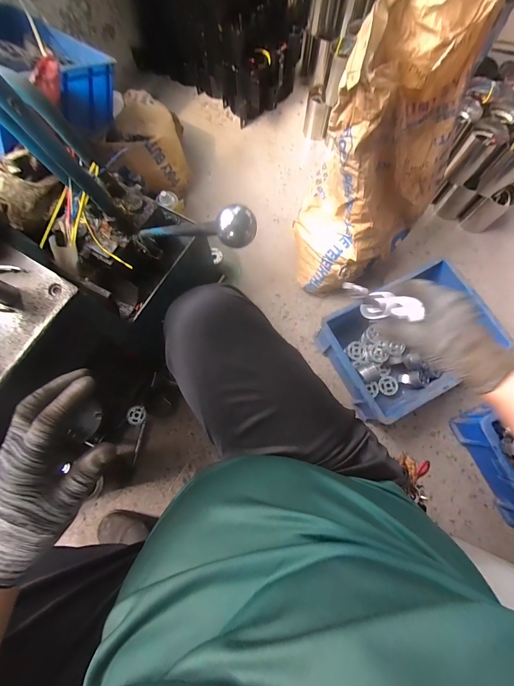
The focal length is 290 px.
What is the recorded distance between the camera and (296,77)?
3.674 feet

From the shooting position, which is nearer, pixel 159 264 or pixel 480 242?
pixel 159 264

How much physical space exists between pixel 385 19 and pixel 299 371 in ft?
1.964

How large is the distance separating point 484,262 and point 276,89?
0.929 meters

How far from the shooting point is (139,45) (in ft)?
3.604

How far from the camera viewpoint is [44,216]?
0.584 m

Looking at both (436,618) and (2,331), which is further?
(2,331)

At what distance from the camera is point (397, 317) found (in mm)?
352

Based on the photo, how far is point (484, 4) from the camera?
514mm

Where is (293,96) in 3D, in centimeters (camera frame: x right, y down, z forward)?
(13.9, -93.9, 111.8)

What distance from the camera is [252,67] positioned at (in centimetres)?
95.0

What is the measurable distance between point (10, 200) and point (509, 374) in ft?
2.741

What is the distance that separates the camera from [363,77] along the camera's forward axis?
1.525 feet

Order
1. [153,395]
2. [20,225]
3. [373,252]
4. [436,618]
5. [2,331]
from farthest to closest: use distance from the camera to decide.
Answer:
1. [153,395]
2. [373,252]
3. [20,225]
4. [2,331]
5. [436,618]

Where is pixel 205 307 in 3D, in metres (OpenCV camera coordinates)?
(-0.068, -0.047, 0.384)

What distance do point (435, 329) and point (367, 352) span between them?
50.5 cm

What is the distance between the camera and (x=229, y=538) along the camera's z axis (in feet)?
0.865

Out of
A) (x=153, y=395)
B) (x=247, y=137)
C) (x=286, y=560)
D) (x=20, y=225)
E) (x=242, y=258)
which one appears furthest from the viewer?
(x=247, y=137)

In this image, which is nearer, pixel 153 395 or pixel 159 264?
pixel 159 264

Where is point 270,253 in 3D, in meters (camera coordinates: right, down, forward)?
(0.043, -0.288, 0.945)

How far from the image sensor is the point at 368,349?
0.816m

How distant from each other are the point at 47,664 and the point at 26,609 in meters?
0.061

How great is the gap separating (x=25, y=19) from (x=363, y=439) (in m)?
1.141
